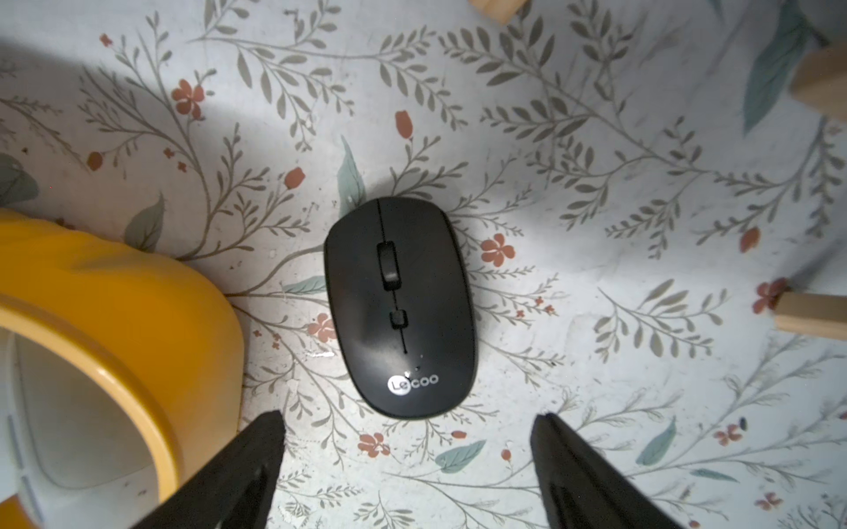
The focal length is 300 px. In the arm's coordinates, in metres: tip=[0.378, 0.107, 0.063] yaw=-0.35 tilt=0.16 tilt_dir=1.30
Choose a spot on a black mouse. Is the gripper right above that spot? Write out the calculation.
Black mouse: at (399, 307)
Spot straight below the gripper: (414, 362)
Offset right in the picture ≈ -0.007 m
Offset up in the picture ≈ 0.021 m
Picture right, in the arm's axes = (cos(yaw), sin(yaw)) = (cos(-0.35), sin(-0.35)) = (0.939, -0.343)
Picture up, in the arm's axes = (-sin(yaw), cos(yaw)) = (0.343, 0.939)
Move = offset right × picture right + offset up × picture up = -0.007 × (0.939, -0.343) + 0.021 × (0.343, 0.939) = (0.001, 0.022) m
Target = tip + move = (0.378, 0.107) + (0.001, 0.022) = (0.379, 0.129) m
Length of the move = √(0.001² + 0.022²) = 0.022 m
Lined up (within 0.02 m)? 0.022 ≥ 0.02, so no
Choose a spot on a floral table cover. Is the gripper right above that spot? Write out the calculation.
Floral table cover: at (618, 219)
Spot straight below the gripper: (414, 362)
Offset right in the picture ≈ 0.090 m
Offset up in the picture ≈ 0.053 m
Picture right, in the arm's axes = (cos(yaw), sin(yaw)) = (cos(-0.35), sin(-0.35)) = (0.939, -0.343)
Picture up, in the arm's axes = (-sin(yaw), cos(yaw)) = (0.343, 0.939)
Move = offset right × picture right + offset up × picture up = 0.090 × (0.939, -0.343) + 0.053 × (0.343, 0.939) = (0.103, 0.019) m
Target = tip + move = (0.378, 0.107) + (0.103, 0.019) = (0.481, 0.126) m
Length of the move = √(0.103² + 0.019²) = 0.105 m
Lined up (within 0.02 m)? 0.105 ≥ 0.02, so no
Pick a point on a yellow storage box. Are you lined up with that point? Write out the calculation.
Yellow storage box: at (151, 316)
Spot straight below the gripper: (414, 362)
Offset right in the picture ≈ -0.093 m
Offset up in the picture ≈ 0.027 m
Picture right, in the arm's axes = (cos(yaw), sin(yaw)) = (cos(-0.35), sin(-0.35)) = (0.939, -0.343)
Picture up, in the arm's axes = (-sin(yaw), cos(yaw)) = (0.343, 0.939)
Move = offset right × picture right + offset up × picture up = -0.093 × (0.939, -0.343) + 0.027 × (0.343, 0.939) = (-0.078, 0.057) m
Target = tip + move = (0.378, 0.107) + (-0.078, 0.057) = (0.300, 0.164) m
Length of the move = √((-0.078)² + 0.057²) = 0.097 m
Lined up (within 0.02 m)? 0.097 ≥ 0.02, so no
